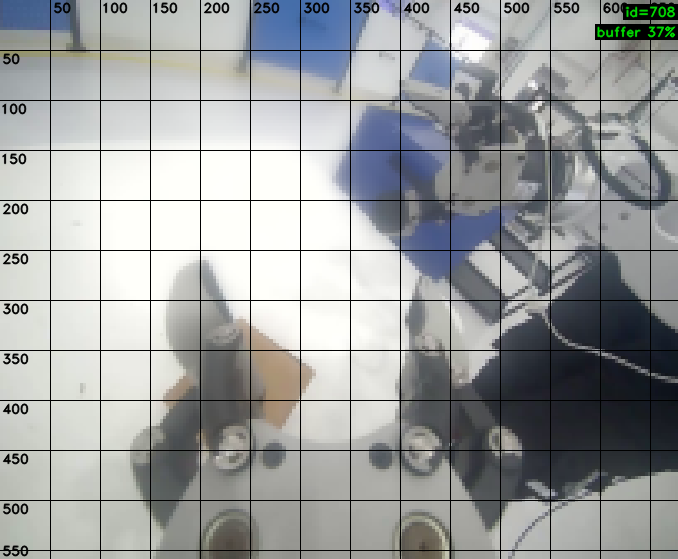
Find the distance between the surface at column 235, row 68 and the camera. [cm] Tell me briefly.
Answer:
260.6 cm or so.
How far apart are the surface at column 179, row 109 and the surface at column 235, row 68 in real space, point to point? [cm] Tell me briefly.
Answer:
Around 129.0 cm.
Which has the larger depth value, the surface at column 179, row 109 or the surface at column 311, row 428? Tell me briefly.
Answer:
The surface at column 179, row 109.
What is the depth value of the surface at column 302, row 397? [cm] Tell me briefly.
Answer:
28.1 cm, roughly.
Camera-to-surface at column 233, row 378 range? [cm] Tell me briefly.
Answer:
Somewhere near 7.5 cm.
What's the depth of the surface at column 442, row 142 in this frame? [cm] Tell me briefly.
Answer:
Close to 69.3 cm.
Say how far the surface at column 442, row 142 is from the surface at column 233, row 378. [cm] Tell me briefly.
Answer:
Somewhere around 81.8 cm.
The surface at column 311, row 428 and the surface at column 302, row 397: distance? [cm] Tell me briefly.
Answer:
Around 3.2 cm, point to point.
